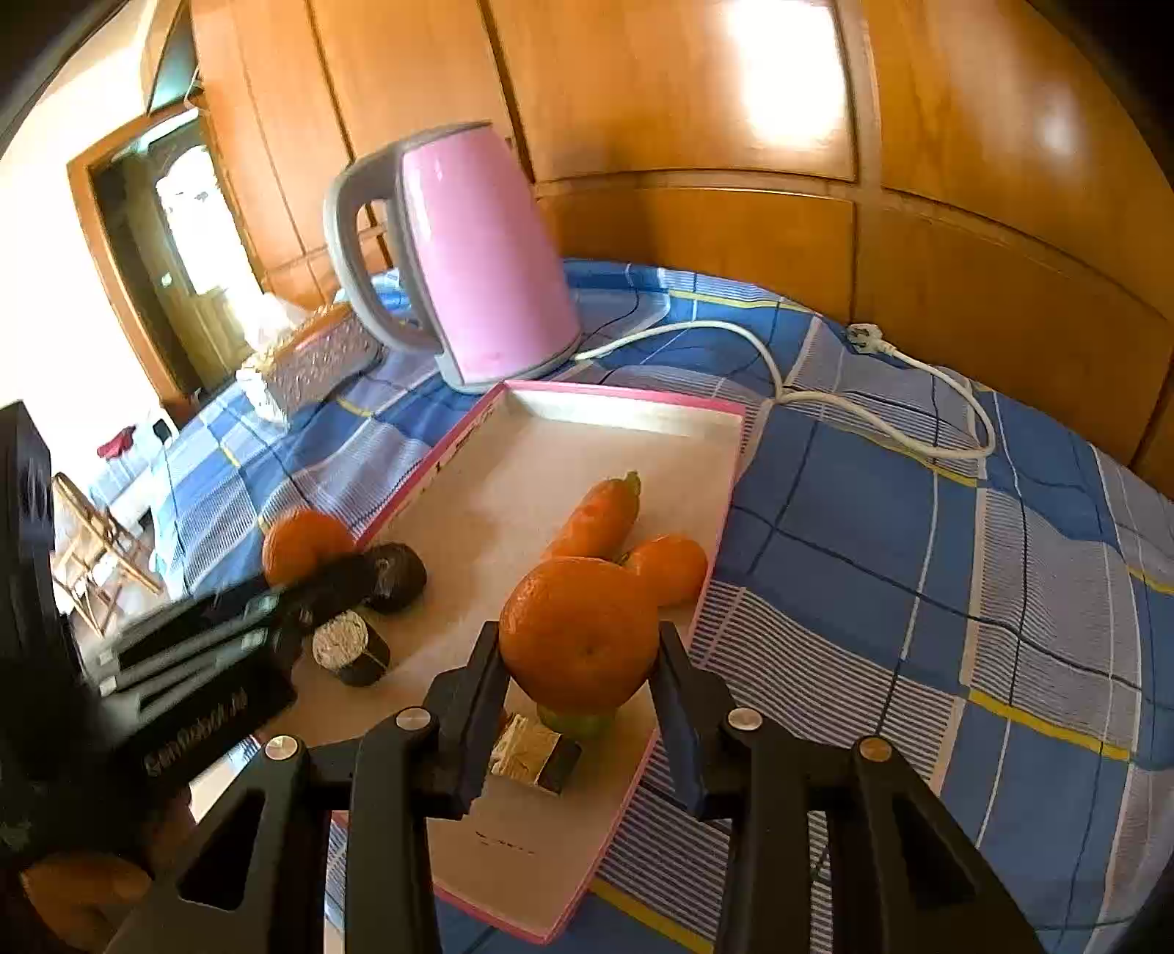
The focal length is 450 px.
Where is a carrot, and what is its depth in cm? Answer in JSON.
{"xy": [596, 528], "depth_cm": 22.2}
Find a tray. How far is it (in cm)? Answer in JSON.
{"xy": [491, 494], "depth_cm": 29.1}
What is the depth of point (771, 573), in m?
0.219
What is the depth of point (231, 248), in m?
2.051
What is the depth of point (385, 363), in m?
0.516
